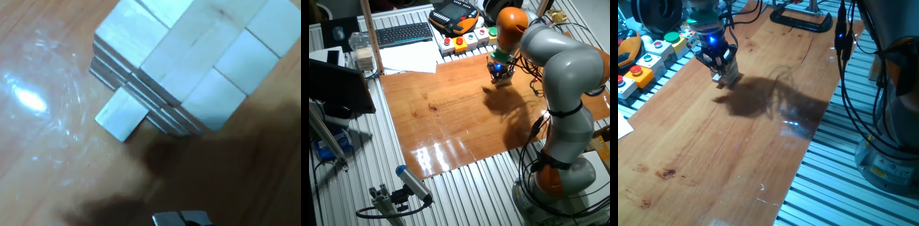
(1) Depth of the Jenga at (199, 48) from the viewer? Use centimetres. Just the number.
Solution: 18.8
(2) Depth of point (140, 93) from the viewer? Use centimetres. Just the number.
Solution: 23.7
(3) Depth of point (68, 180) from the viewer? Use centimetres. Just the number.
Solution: 30.7
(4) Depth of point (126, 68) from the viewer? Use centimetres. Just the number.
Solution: 20.0
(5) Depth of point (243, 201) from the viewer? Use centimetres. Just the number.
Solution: 32.6
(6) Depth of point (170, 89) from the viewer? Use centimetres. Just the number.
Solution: 18.6
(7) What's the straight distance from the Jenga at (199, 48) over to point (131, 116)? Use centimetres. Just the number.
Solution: 9.3
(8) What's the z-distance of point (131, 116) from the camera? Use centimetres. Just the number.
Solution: 26.9
